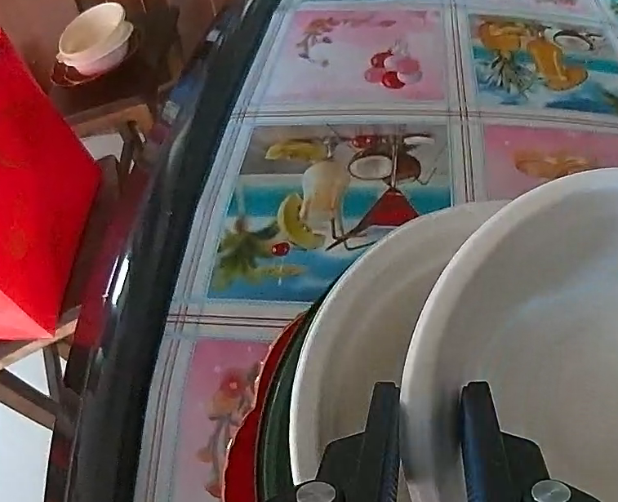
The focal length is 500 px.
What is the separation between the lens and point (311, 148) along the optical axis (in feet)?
0.969

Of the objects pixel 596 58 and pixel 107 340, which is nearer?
pixel 107 340

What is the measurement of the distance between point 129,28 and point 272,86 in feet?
2.286

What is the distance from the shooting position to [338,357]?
0.138 m

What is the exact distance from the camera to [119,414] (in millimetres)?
213

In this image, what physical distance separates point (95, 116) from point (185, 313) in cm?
72.5

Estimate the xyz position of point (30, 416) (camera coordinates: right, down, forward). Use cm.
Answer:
(-49.0, 26.2, 73.2)

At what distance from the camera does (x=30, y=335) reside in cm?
56.3

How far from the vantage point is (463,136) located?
11.22 inches

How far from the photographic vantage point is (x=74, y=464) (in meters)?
0.202

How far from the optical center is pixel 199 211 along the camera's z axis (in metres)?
0.279

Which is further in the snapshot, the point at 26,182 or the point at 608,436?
the point at 26,182

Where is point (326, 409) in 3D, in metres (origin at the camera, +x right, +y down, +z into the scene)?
(0.004, 0.041, 0.127)

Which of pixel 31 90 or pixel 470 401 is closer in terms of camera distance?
pixel 470 401

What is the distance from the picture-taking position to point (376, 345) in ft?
0.496

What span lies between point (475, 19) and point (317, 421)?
1.178 feet

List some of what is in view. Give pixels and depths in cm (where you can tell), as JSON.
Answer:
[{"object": "fruit-print cover", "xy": [548, 73], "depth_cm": 31.5}, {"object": "red plate", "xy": [242, 473]}, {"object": "dark green plate", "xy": [270, 439]}]

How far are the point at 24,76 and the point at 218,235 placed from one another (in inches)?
15.59
